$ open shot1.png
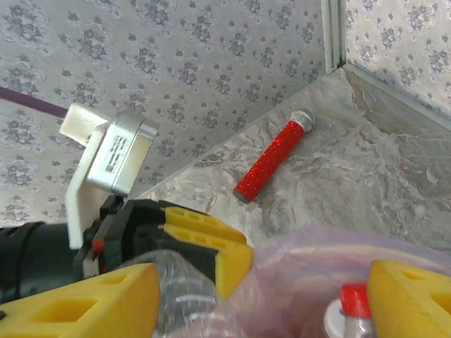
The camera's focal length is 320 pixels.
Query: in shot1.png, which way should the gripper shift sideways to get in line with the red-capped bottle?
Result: Right
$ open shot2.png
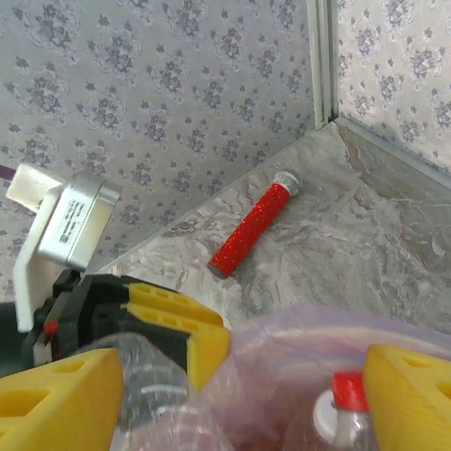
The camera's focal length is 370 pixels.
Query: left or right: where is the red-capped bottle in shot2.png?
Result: Right
